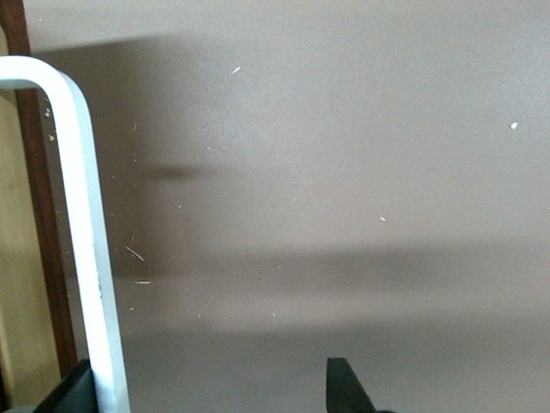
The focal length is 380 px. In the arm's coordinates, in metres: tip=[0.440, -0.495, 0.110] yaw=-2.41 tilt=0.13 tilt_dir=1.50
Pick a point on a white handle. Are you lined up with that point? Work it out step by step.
White handle: at (84, 234)
Going straight down, the gripper lands at: (240, 284)
Offset right in the image ≈ -0.039 m
Offset up in the image ≈ 0.066 m
Image right, in the arm's axes = (cos(yaw), sin(yaw)) = (cos(-2.41), sin(-2.41)) = (-0.744, -0.668)
Image up, in the arm's axes = (-sin(yaw), cos(yaw)) = (0.668, -0.744)
Move = offset right × image right + offset up × image up = -0.039 × (-0.744, -0.668) + 0.066 × (0.668, -0.744) = (0.073, -0.023) m
New position = tip + move = (0.440, -0.495) + (0.073, -0.023) = (0.513, -0.518) m
Distance to move = √(0.073² + (-0.023)²) = 0.077 m
Lined up (within 0.02 m)? 0.077 ≥ 0.02, so no
